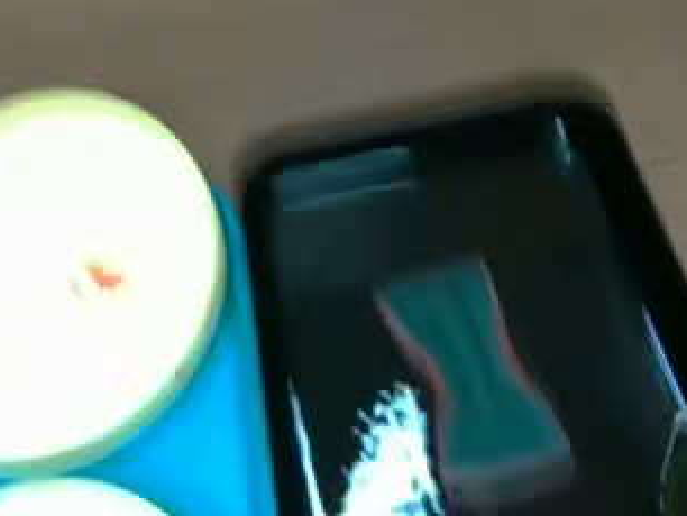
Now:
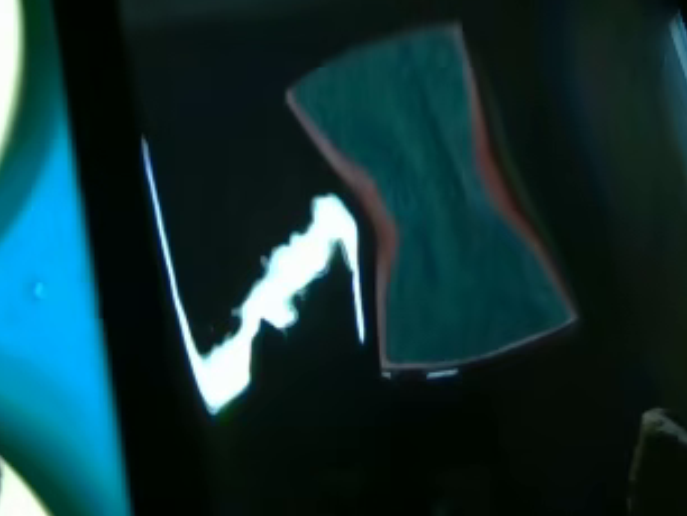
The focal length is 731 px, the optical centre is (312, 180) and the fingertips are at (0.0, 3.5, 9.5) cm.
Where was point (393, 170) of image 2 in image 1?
[447, 349]
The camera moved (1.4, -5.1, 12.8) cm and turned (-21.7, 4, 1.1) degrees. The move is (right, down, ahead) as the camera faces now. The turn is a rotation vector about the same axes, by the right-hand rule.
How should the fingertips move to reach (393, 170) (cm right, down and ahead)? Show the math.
In image 1: (447, 349)
Lens distortion: small
Without the rotation = (447, 349) rotated by (21.7, -4, -1.1) degrees = (393, 66)
Disparity in y = 66 - 170 = -104 px
Pixels from centre = 66 - 180 = -114 px
Depth = (focal length × move down - pixels from centre × move ahead) / disparity = (731 × (-5.1) - (-114) × 12.8) / (-104) = (-3728.1 - (-1459.2)) / (-104) = -2268.9 / (-104) = 21.8 cm
Right of the camera = (x - centre x) × depth / focal length = (393 - 312) × 21.8 / 731 = 2.4 cm
Down from the camera = (y - centre y) × depth / focal length = (170 - 180) × 21.8 / 731 = -0.3 cm
From the fingertips = (right, down, depth) - fingertips = (2.4, -0.3, 21.8) - (0.0, 3.5, 9.5) = (2.4, -3.8, 12.3) cm
Between the fingers? no
